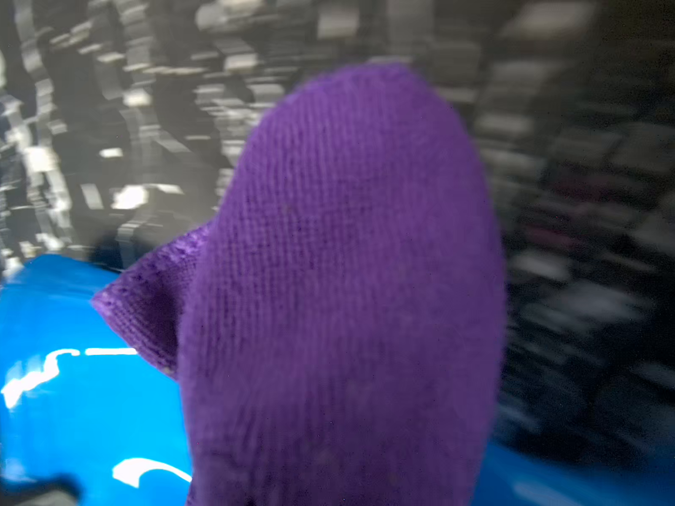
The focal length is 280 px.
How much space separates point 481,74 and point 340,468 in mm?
104

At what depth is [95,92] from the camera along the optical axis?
10.3cm

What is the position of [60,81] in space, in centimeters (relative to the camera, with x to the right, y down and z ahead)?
(-11.3, -6.5, 10.4)

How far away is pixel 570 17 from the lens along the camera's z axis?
7.7 centimetres

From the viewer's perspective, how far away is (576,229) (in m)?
0.090

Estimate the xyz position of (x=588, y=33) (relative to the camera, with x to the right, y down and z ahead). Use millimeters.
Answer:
(61, -51, 77)

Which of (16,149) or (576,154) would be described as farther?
(16,149)

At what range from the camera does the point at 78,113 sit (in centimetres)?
10.7

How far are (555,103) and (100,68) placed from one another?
152mm

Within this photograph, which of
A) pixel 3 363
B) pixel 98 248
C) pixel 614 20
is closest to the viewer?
pixel 614 20

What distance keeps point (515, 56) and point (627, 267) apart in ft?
0.210

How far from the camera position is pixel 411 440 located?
7.7 centimetres

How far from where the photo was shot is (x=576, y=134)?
84 mm

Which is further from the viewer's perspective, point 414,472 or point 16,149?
point 16,149

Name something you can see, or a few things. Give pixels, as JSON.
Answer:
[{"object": "cloth", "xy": [342, 285]}]

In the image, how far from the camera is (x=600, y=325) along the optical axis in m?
0.096

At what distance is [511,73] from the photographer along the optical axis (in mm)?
82

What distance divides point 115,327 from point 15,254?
0.426ft
